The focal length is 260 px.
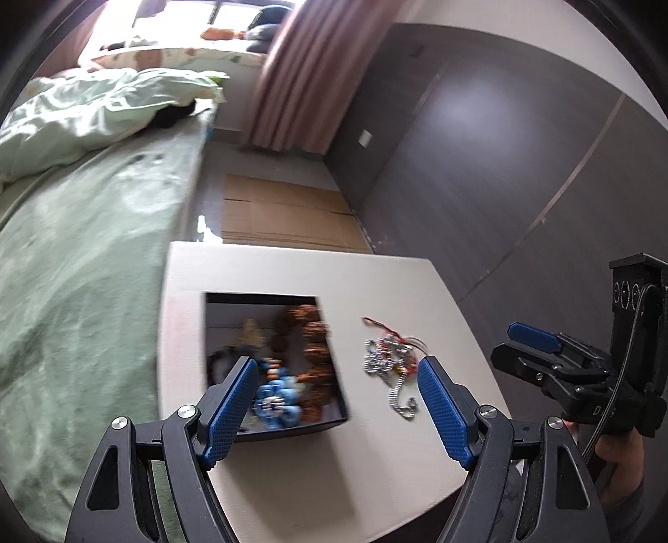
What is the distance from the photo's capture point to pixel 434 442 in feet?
0.792

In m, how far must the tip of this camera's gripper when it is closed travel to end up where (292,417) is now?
0.071

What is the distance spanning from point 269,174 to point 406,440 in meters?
1.407

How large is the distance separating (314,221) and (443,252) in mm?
611

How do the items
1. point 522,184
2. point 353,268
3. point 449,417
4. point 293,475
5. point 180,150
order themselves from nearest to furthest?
point 449,417 → point 293,475 → point 353,268 → point 180,150 → point 522,184

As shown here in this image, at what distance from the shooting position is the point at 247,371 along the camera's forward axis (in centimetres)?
10.1

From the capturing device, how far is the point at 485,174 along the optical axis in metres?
0.662

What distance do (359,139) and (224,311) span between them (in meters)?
1.404

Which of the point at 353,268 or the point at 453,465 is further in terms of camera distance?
the point at 353,268

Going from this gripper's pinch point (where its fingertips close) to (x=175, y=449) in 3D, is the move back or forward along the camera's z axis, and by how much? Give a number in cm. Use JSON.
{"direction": "back", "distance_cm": 7.8}

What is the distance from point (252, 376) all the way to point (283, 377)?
8.9 cm

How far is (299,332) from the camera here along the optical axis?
0.720 ft

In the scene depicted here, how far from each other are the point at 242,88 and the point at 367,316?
1582 millimetres

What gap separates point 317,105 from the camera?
1273mm

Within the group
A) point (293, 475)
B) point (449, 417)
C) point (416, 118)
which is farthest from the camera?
point (416, 118)

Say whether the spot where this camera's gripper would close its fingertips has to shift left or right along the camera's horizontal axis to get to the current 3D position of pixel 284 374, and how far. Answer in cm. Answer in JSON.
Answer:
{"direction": "left", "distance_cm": 4.1}

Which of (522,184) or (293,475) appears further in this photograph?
(522,184)

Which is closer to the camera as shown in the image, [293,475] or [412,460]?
[293,475]

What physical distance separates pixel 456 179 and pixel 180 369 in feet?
3.026

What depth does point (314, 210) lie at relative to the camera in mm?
1233

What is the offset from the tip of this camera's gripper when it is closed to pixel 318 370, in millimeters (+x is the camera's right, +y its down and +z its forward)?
(-13, 26, 61)

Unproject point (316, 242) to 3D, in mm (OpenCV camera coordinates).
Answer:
(-86, -203, 1081)

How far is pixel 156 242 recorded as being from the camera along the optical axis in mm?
265

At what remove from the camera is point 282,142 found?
1.381 m

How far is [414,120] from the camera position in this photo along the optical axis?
0.908 m

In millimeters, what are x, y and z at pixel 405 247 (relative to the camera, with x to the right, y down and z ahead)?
(280, -174, 1011)

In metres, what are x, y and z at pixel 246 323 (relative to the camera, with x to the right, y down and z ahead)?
(-0.085, 0.031, 0.231)
